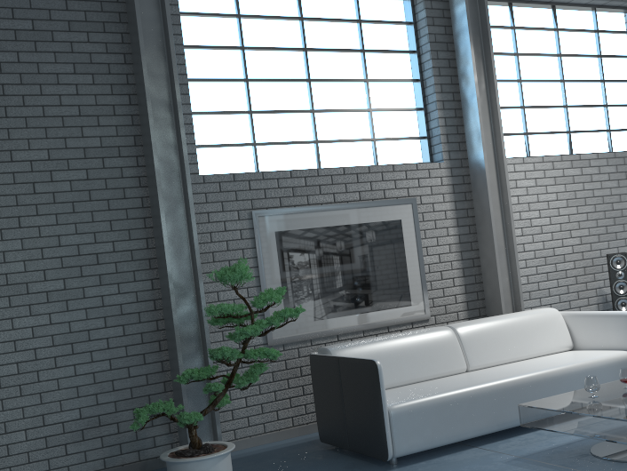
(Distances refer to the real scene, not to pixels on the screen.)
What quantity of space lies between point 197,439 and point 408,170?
303cm

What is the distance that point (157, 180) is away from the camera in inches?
206

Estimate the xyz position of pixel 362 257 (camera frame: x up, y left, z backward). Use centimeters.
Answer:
(-17, -39, -626)

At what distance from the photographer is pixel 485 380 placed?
5092mm

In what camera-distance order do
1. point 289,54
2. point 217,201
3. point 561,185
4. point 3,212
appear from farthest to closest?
point 561,185
point 289,54
point 217,201
point 3,212

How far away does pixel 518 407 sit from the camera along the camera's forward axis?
16.7 feet

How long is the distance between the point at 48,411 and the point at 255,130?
258 cm

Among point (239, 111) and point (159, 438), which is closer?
point (159, 438)

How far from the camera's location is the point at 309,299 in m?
6.00

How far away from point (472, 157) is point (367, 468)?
3021 millimetres

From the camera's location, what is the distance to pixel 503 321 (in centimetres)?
596

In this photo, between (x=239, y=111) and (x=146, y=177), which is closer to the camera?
(x=146, y=177)

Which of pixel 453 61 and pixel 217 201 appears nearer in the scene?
pixel 217 201

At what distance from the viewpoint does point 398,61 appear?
22.5 ft

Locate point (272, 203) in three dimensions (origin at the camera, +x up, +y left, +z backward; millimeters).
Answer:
(236, 312, -5948)

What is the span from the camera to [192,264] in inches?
212

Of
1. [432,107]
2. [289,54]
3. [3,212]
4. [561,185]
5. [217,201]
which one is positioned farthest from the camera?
[561,185]

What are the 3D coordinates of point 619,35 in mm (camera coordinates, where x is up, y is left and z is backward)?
(2030, -3120, -8177)

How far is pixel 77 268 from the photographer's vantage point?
5229 millimetres

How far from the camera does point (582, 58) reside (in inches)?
311

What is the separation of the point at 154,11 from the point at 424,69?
2.50m

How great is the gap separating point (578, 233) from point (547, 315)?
5.09ft

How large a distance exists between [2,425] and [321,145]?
319 cm
